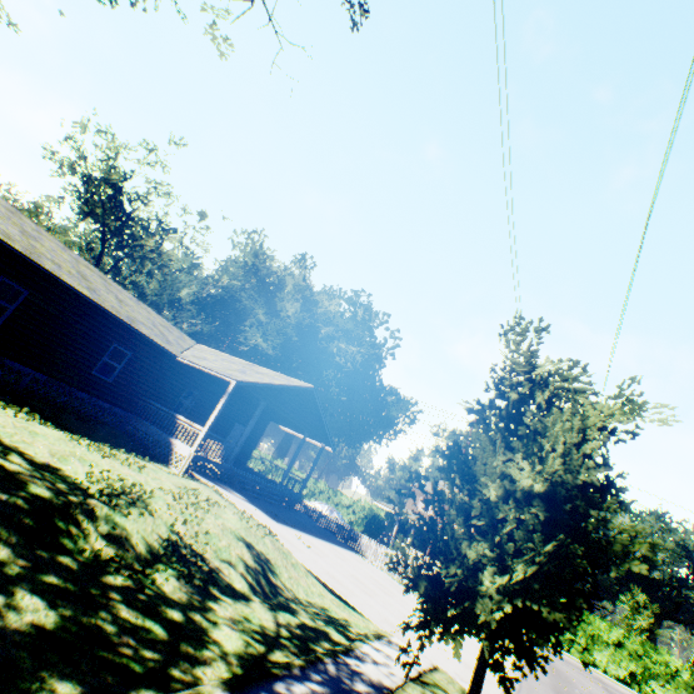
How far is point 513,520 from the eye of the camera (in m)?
4.83

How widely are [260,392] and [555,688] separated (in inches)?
693

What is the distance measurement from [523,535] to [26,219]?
2313 centimetres

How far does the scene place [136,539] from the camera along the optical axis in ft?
26.9

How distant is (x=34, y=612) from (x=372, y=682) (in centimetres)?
606

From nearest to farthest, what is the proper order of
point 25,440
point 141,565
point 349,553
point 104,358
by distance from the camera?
1. point 141,565
2. point 25,440
3. point 104,358
4. point 349,553

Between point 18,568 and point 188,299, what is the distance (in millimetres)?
78130

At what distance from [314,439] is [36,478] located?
1972 cm

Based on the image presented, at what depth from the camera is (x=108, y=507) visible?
833cm

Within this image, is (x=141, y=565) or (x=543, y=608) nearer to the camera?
(x=543, y=608)

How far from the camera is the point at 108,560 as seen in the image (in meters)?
7.16

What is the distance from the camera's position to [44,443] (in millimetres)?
9962

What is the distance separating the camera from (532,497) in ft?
17.7

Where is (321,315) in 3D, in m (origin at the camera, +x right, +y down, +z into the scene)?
(-4.36, -5.60, 70.82)

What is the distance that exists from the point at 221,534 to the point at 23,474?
193 inches

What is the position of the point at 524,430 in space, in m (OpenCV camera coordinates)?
(2.16, 1.01, 4.85)

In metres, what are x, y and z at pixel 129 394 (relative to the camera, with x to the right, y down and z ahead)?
(-10.62, 2.30, 19.92)

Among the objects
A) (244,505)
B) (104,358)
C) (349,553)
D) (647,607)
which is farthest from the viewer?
(647,607)

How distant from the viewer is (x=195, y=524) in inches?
405

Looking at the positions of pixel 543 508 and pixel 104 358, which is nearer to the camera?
pixel 543 508

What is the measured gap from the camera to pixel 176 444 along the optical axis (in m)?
18.3

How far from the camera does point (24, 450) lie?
8790 mm
